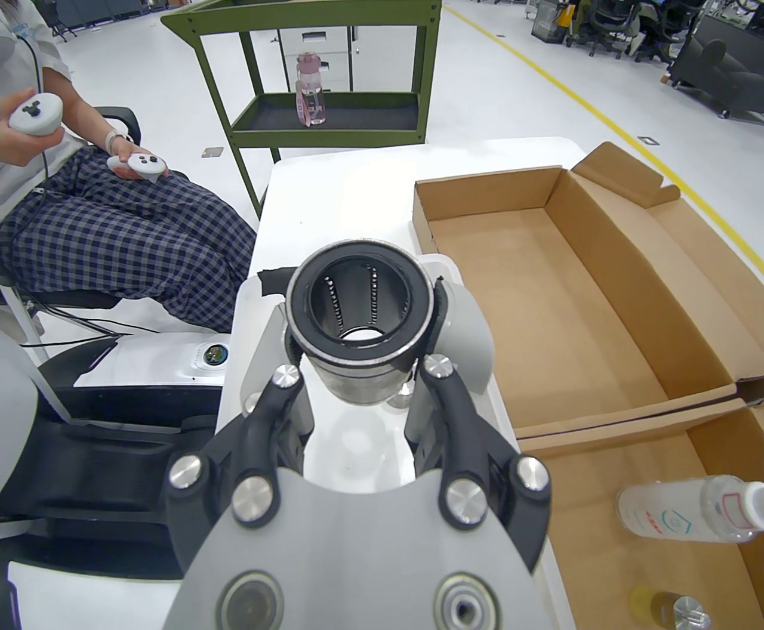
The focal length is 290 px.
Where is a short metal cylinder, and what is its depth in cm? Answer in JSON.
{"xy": [372, 355], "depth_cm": 9.6}
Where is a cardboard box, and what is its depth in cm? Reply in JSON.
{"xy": [613, 318], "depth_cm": 31.0}
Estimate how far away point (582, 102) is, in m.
1.958
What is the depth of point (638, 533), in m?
0.193
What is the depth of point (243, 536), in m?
0.052
